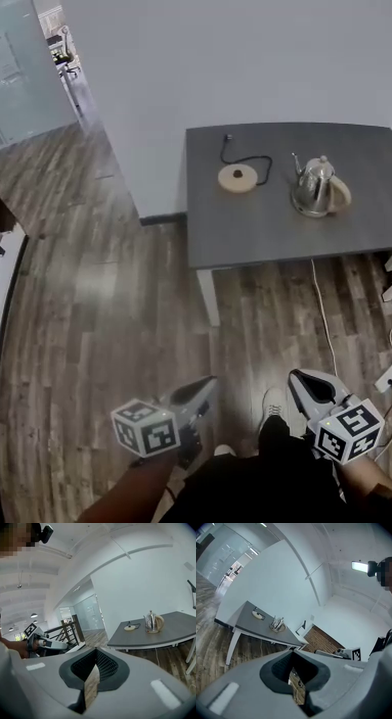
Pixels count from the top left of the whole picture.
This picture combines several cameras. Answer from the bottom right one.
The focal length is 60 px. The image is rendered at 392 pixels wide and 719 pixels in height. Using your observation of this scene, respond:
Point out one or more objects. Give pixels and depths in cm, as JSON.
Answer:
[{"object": "steel kettle", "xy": [277, 624], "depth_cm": 76.1}, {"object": "brick wall", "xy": [322, 639], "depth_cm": 187.6}, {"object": "grey worktop", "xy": [261, 625], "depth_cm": 59.9}]

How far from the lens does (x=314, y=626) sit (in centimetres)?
227.9

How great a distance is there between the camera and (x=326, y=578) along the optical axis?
155.5cm

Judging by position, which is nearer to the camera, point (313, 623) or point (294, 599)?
point (294, 599)

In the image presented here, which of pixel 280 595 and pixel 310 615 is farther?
pixel 310 615

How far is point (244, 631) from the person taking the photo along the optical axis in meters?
0.364

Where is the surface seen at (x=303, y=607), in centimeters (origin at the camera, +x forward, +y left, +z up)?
(172.0, -28.6, 40.2)

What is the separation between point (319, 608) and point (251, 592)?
225.3 cm

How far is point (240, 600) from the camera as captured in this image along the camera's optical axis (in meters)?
0.758

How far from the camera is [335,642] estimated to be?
1591 millimetres

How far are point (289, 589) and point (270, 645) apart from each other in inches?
62.30

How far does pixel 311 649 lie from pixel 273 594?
2.038 m

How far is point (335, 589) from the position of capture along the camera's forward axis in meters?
1.963

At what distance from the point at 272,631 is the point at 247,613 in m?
0.375

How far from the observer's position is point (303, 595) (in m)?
1.506

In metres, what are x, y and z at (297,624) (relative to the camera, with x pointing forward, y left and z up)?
(1.956, -0.111, -0.137)

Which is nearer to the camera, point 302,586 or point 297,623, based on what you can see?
point 302,586

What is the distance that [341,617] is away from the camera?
66.69 inches
